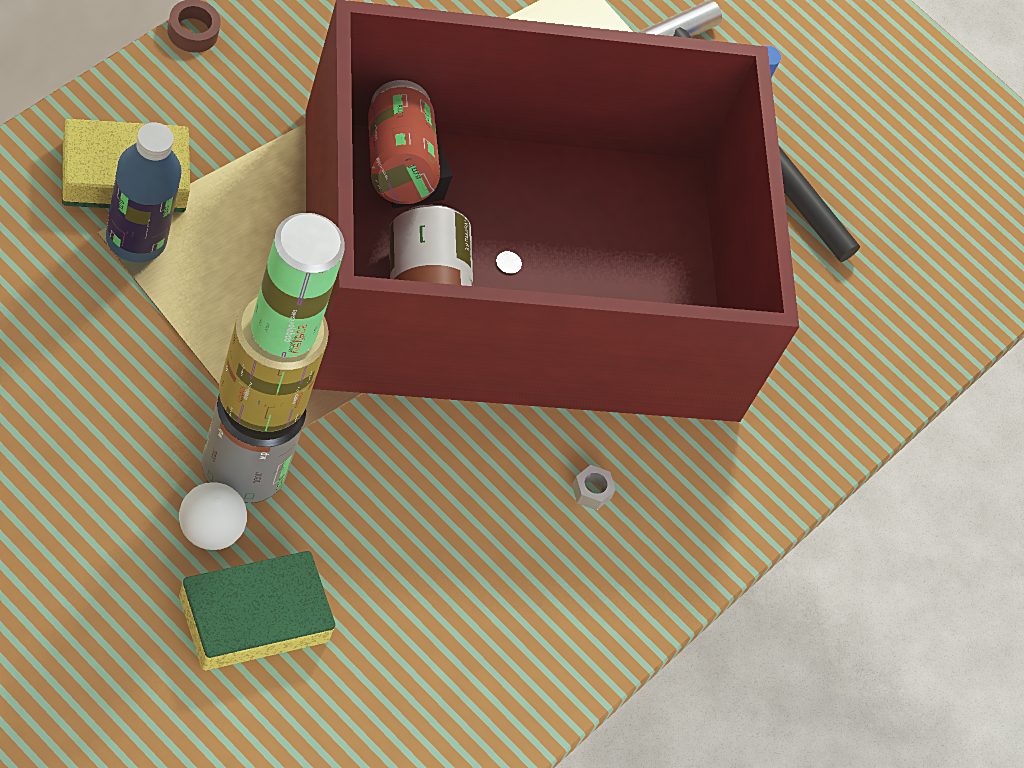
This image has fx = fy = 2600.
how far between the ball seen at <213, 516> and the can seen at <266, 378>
16 cm.
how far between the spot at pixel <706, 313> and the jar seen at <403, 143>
31 cm.
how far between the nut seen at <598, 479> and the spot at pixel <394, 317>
25 cm.
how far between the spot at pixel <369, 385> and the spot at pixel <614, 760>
83 cm.
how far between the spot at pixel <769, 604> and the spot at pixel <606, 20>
84 cm.
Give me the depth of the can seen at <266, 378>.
206 cm.
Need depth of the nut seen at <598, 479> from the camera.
231 cm.
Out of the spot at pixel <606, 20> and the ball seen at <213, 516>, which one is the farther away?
The spot at pixel <606, 20>.
